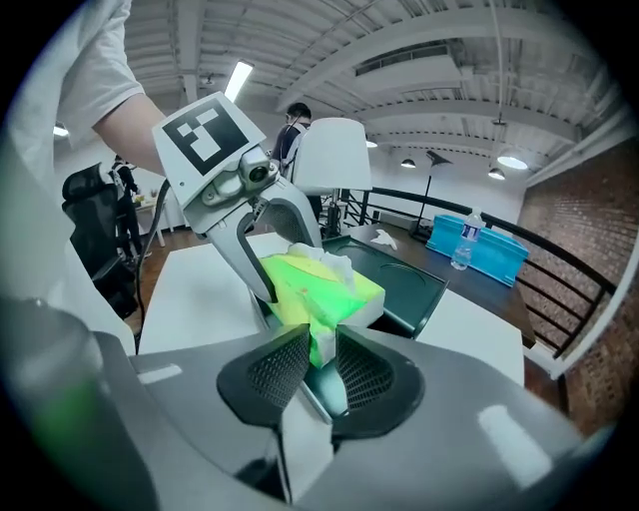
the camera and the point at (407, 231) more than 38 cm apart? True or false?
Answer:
true
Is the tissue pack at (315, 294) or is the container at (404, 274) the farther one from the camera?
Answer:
the container
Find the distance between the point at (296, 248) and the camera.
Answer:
about 16.4 cm
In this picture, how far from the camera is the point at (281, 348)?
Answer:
about 7.2 cm
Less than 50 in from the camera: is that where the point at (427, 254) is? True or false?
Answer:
true
